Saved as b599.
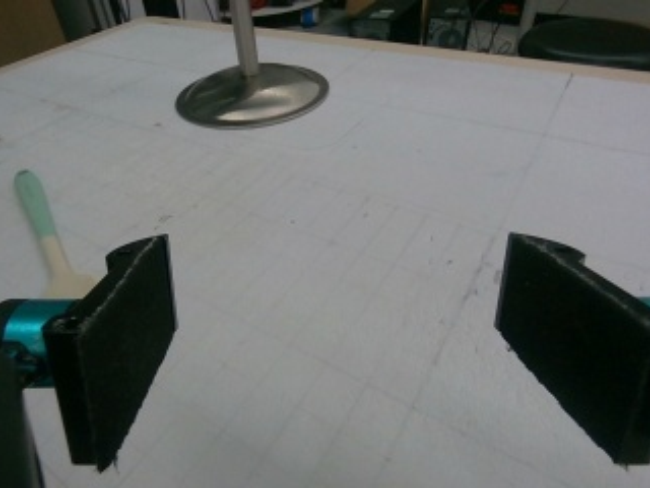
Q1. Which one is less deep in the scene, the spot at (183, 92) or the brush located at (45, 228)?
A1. brush located at (45, 228)

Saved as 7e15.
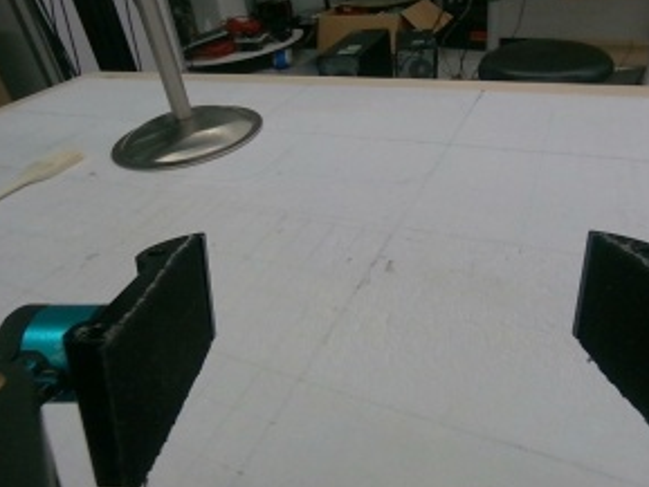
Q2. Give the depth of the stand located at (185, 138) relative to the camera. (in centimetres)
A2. 45.9

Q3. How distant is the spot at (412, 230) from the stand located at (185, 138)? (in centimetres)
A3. 25.7

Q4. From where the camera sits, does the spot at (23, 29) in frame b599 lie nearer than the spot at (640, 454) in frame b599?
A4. No.

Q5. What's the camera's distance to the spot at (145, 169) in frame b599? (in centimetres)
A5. 32.5

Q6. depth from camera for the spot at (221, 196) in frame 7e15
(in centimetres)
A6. 37.6

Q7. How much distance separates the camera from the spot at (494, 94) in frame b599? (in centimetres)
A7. 39.7

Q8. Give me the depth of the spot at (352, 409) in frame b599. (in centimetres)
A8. 17.9

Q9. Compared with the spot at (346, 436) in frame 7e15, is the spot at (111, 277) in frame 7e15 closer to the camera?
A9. No.

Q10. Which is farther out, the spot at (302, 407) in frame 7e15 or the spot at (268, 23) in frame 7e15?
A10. spot at (268, 23) in frame 7e15

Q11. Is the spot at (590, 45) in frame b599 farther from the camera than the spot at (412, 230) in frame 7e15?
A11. Yes.

